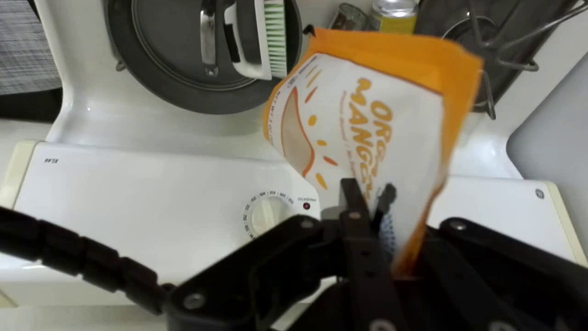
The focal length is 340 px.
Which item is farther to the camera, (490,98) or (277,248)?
(490,98)

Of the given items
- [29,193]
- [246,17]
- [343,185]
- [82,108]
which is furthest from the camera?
[82,108]

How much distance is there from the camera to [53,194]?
16.08 inches

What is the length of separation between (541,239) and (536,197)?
2.77 inches

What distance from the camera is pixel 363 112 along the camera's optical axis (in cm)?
14.4

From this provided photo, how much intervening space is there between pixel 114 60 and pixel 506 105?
628mm

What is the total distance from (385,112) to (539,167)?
0.61 metres

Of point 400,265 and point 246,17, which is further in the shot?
point 246,17

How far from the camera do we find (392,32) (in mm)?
419

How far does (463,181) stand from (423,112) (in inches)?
18.84

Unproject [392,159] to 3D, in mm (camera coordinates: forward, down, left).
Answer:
(128, -3, -37)

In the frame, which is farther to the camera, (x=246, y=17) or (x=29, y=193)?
(x=29, y=193)

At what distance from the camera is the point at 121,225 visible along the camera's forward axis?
40.3 cm

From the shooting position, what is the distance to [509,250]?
106 millimetres

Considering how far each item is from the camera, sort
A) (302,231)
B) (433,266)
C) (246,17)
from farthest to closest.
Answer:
(246,17) > (302,231) > (433,266)

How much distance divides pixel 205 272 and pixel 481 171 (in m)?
0.66

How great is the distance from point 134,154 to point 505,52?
0.54 meters

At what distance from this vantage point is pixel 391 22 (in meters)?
0.41

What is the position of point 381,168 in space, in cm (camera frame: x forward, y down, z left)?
(13.4, 0.1, -3.4)

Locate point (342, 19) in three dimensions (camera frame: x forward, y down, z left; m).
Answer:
(0.428, -0.187, -0.060)

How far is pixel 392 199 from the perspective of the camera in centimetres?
12.3

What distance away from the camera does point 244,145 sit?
1.809 feet

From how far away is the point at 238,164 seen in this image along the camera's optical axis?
463 mm
